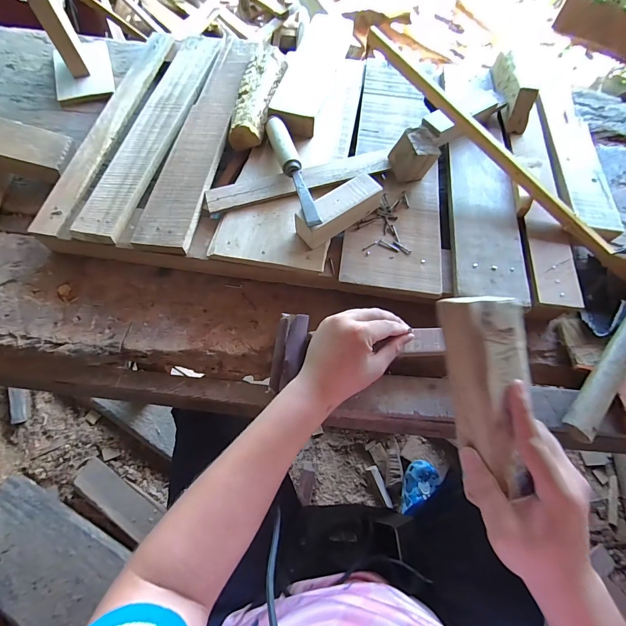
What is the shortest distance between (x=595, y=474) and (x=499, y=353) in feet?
3.688

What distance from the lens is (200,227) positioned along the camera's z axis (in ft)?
1.514

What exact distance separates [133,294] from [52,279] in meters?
0.120

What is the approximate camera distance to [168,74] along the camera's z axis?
0.581 metres

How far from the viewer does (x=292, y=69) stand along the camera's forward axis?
55.9cm

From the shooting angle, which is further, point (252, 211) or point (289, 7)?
point (289, 7)

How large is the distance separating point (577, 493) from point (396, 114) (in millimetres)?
560

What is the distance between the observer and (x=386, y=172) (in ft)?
1.591

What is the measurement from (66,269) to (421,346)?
0.494 m

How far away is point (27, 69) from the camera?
0.632m

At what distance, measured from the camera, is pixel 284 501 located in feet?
1.794

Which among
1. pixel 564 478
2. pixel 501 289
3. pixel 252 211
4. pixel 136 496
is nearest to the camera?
pixel 564 478

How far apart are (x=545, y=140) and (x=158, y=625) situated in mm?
773

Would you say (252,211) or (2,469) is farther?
(2,469)

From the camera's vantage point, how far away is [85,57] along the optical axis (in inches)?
24.74

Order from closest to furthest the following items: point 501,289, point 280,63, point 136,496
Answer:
point 501,289
point 280,63
point 136,496

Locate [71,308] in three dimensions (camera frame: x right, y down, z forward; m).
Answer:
(-0.326, -0.006, 0.450)

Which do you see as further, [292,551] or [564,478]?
[292,551]

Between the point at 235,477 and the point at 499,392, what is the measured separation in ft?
0.810

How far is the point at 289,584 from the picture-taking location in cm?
42.6

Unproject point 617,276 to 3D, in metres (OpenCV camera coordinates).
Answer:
(0.415, -0.049, 0.461)

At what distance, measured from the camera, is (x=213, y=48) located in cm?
60.7

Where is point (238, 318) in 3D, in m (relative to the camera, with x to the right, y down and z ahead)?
(-0.100, 0.007, 0.453)
